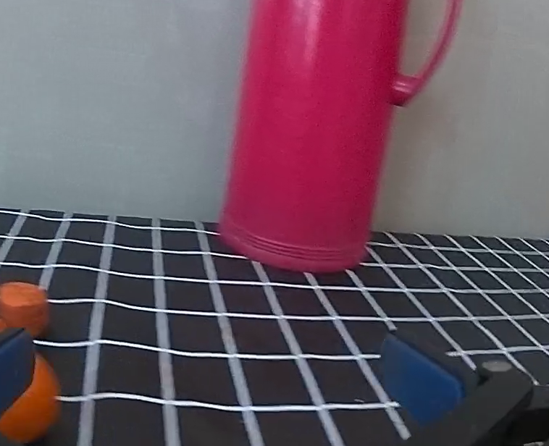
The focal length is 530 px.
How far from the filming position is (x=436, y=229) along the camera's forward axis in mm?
623

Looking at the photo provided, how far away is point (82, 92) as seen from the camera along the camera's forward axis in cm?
47.7

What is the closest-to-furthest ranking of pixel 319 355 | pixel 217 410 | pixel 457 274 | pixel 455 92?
pixel 217 410, pixel 319 355, pixel 457 274, pixel 455 92

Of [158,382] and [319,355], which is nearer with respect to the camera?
[158,382]

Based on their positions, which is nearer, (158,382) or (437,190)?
(158,382)

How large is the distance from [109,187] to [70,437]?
0.331 m

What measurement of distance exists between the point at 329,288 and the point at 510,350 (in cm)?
15.2

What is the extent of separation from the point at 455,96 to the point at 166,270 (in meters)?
0.379

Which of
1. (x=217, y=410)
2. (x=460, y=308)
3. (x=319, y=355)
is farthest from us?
(x=460, y=308)

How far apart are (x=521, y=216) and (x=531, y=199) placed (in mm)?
27

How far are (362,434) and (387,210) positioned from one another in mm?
368

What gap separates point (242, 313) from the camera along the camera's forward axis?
14.25 inches

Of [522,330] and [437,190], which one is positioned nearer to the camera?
[522,330]

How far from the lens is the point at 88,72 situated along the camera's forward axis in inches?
18.61

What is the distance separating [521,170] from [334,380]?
0.457m

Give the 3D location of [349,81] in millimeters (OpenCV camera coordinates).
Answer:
(61, -111, 413)

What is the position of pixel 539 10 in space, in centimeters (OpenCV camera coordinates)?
(33.3, -25.4, 57.0)

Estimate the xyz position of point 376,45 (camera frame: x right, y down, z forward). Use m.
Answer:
(0.084, -0.140, 0.409)

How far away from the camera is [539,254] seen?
1.938 ft

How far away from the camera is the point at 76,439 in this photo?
217 mm

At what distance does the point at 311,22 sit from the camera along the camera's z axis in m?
0.399

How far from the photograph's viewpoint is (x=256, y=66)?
433 millimetres

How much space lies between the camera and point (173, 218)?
537 mm
